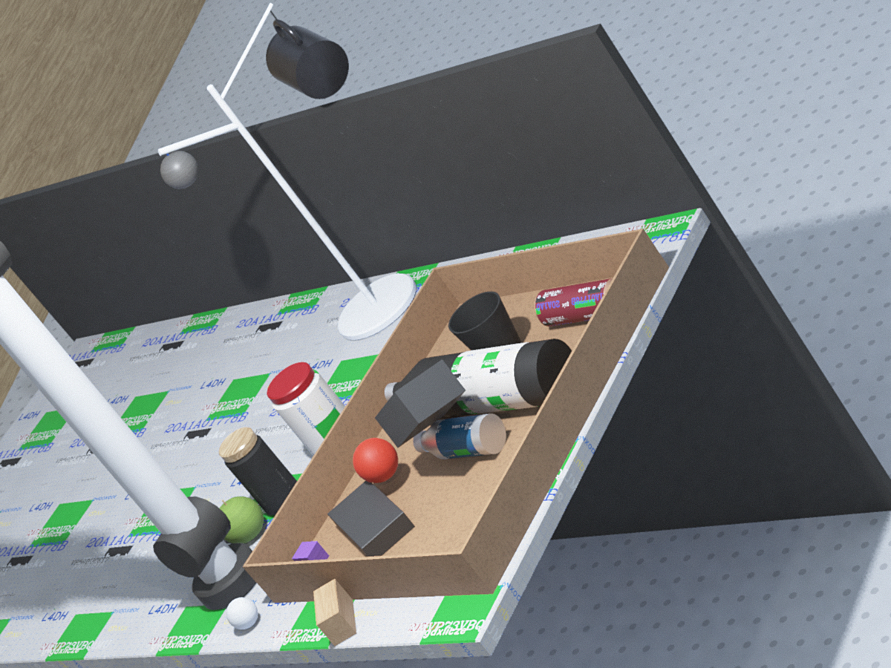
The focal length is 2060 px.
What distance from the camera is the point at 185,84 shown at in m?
6.830

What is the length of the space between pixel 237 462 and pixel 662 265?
0.663 metres

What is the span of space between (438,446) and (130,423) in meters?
0.880

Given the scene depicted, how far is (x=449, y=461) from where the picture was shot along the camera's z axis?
2823 millimetres

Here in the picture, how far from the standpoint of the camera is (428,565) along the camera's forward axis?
255.8 centimetres

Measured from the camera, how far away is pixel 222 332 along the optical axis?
3.566m

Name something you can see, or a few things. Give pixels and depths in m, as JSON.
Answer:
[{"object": "ball", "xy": [179, 169], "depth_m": 3.061}, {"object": "bottle", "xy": [498, 375], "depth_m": 2.766}]

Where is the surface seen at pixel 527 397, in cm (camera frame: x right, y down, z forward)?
(11.0, 8.5, 274.9)

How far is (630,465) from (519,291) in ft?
1.741

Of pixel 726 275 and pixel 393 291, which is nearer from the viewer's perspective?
pixel 726 275

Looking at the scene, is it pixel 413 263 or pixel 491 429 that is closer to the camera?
pixel 491 429

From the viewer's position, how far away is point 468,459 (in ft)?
9.183

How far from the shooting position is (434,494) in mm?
2780

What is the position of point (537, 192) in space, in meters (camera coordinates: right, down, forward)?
(0.139, -0.212, 3.085)

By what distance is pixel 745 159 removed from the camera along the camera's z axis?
436.5 cm

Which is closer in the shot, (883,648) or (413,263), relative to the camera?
(883,648)

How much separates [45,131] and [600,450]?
3.279 metres

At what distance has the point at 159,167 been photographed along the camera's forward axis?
3430 mm
